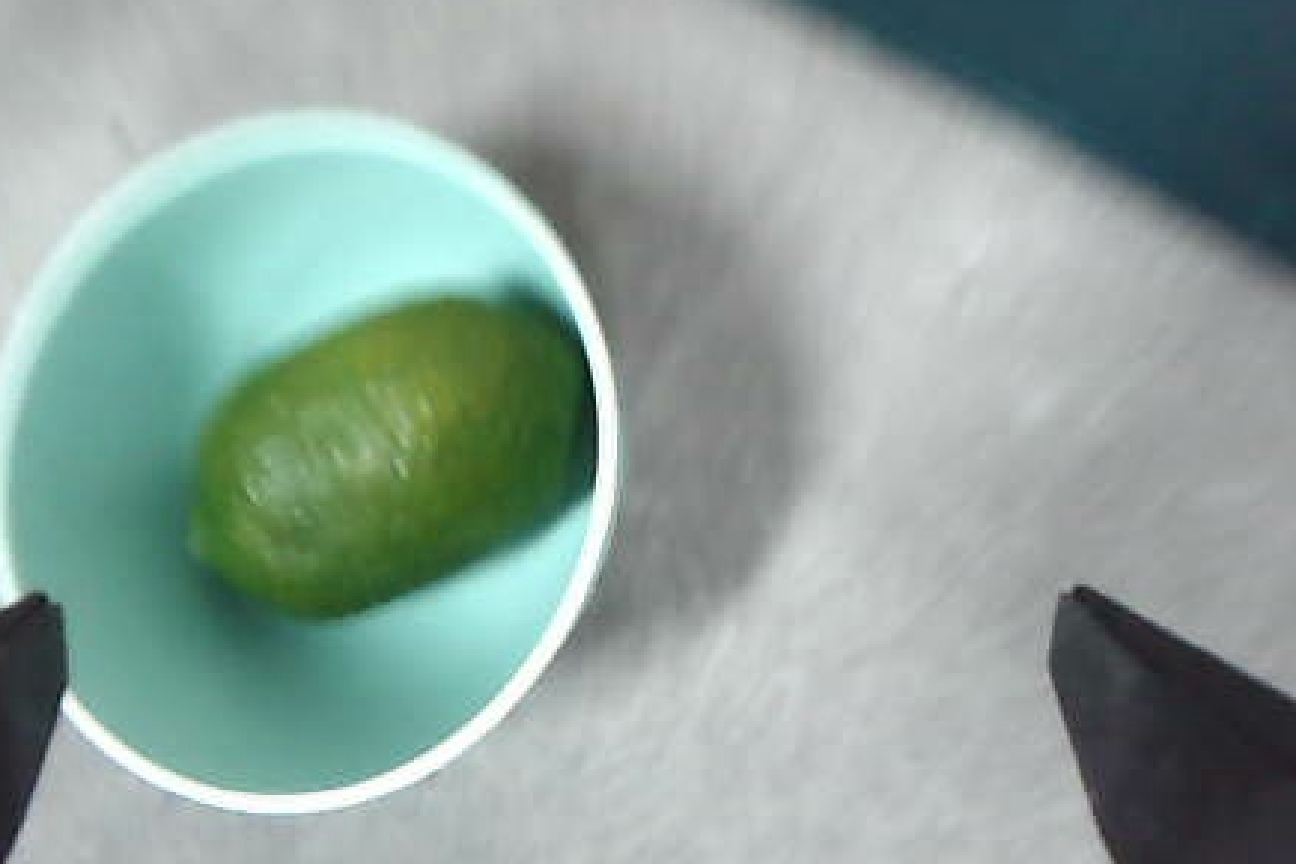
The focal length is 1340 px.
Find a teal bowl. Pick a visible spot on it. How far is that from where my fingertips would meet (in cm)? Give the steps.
Where the fingertips would meet: pixel (568, 634), depth ≈ 12.3 cm
Teal bowl: pixel (290, 224), depth ≈ 27.1 cm
Ahead = object depth − fingertip depth = 27.1 − 12.3 = 14.8 cm
Right of the fingertips ≈ -5.5 cm
Down from the fingertips ≈ -4.7 cm
Distance = √(ahead² + right² + down²) = √(14.8² + (-5.5)² + (-4.7)²) = 16.5 cm
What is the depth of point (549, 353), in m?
0.247
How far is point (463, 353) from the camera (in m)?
0.241
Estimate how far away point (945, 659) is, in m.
0.248
